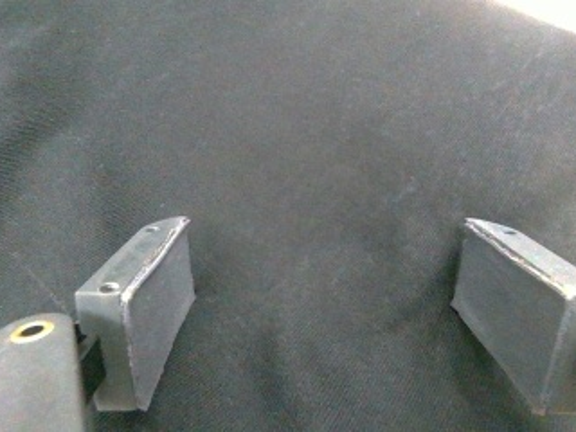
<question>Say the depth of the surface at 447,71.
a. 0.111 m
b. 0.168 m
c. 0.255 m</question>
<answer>b</answer>
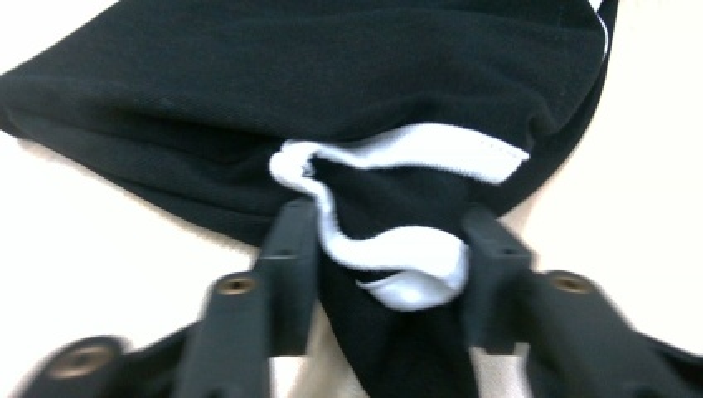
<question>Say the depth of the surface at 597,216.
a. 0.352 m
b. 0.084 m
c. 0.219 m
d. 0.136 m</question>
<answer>d</answer>
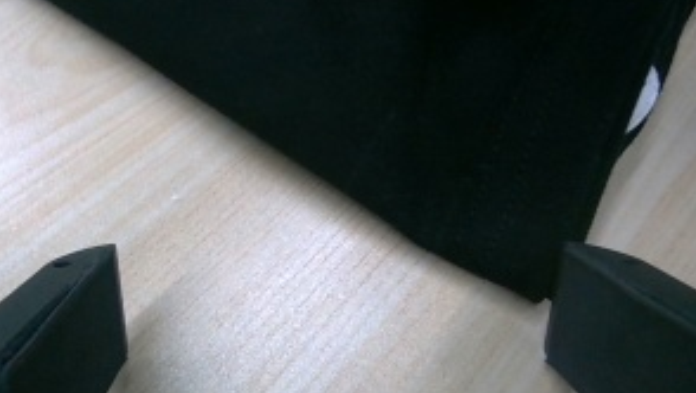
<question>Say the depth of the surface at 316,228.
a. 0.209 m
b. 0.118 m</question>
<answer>b</answer>
